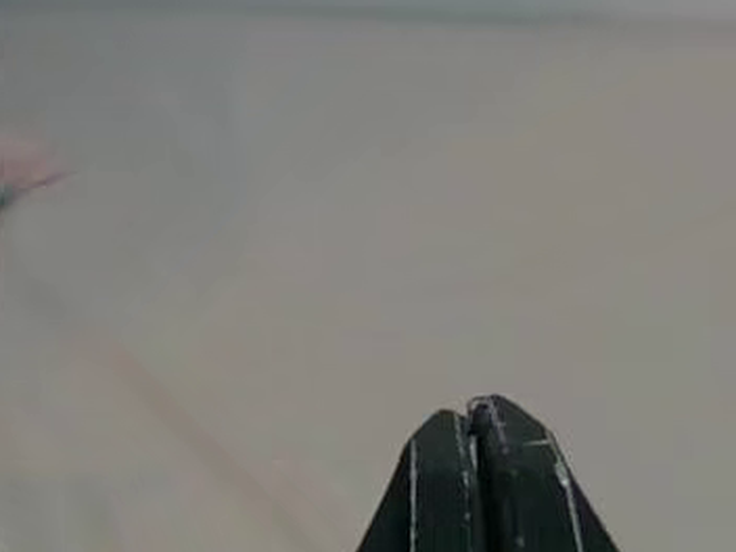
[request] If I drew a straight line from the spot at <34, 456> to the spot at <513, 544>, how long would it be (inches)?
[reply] Somewhere around 21.5 in.
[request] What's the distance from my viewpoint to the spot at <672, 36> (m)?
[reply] 0.879 m, roughly.
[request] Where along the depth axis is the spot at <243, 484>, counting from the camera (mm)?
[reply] Roughly 528 mm.
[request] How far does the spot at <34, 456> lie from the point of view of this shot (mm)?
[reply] 563 mm.
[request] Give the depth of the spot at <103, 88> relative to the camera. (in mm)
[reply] It's about 898 mm away.
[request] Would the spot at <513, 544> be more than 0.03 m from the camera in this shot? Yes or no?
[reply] Yes
